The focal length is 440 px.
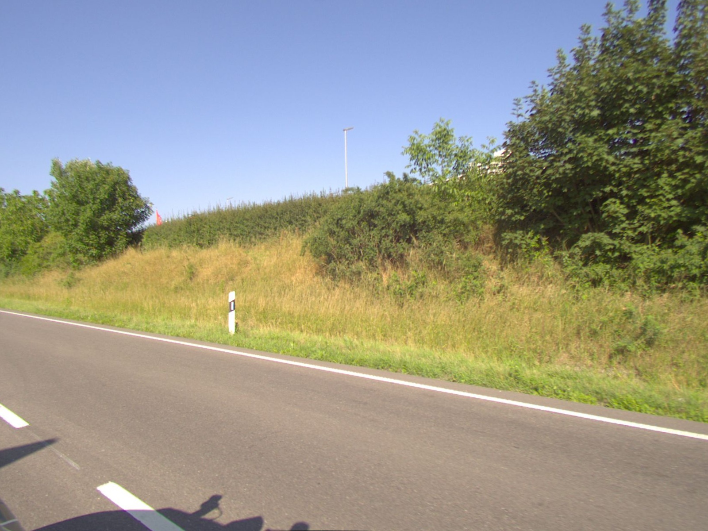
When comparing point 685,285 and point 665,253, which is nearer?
point 685,285

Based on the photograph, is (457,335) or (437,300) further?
(437,300)

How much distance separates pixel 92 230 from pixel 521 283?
25.3 metres

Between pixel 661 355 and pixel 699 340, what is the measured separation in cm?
54

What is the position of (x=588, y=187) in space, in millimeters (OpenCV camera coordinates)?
(4757, -1553, 9363)

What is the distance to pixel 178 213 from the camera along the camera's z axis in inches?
1092

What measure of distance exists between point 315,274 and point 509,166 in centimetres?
679

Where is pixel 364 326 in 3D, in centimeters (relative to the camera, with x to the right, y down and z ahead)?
(21, 131, 978)

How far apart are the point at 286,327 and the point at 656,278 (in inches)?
301

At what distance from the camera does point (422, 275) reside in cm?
1097

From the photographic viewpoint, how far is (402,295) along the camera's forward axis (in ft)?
34.8

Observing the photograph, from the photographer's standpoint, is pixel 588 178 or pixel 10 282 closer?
pixel 588 178

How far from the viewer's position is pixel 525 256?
10241mm

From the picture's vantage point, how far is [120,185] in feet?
88.2

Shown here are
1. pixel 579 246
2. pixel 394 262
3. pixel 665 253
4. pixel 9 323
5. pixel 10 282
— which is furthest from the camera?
pixel 10 282

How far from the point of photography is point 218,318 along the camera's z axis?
12.6 metres

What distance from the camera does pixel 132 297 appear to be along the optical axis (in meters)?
18.4

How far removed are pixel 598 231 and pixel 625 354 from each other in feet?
8.52

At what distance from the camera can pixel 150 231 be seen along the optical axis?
89.6ft

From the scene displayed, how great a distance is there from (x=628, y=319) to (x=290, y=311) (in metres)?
7.17

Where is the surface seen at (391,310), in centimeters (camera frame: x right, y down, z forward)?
(84, 101, 1031)

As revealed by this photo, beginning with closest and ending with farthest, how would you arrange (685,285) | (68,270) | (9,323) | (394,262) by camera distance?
(685,285), (394,262), (9,323), (68,270)

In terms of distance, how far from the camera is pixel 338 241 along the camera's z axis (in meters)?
12.6
